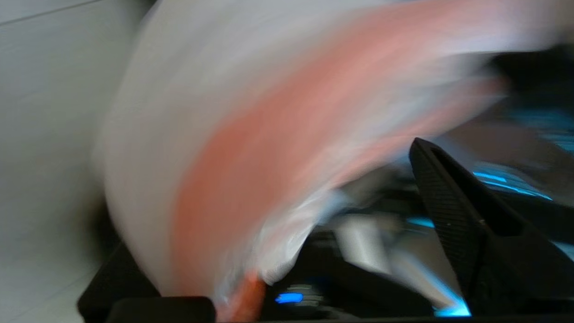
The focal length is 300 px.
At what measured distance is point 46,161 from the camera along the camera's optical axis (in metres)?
0.527

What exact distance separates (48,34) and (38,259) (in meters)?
0.491

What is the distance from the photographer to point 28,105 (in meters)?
0.457

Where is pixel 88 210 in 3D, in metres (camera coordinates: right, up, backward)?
(-0.428, -0.105, -0.645)

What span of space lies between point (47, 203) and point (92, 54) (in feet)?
1.028

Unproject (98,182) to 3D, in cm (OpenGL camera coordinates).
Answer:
(-38.8, -4.3, -61.9)

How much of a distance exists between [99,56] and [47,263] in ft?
1.632

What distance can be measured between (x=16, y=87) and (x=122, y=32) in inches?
6.60

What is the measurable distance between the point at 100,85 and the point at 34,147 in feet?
0.490

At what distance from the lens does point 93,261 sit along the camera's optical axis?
2.442 feet

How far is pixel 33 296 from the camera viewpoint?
2.286 ft

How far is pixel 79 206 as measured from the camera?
2.054ft

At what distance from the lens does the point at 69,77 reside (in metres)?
0.467

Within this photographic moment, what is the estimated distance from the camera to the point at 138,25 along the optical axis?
49.2cm

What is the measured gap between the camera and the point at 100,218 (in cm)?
67.9

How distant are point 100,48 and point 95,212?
0.368 metres

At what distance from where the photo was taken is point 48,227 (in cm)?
61.0

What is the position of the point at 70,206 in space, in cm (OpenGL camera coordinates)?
(-44.4, -9.3, -61.3)
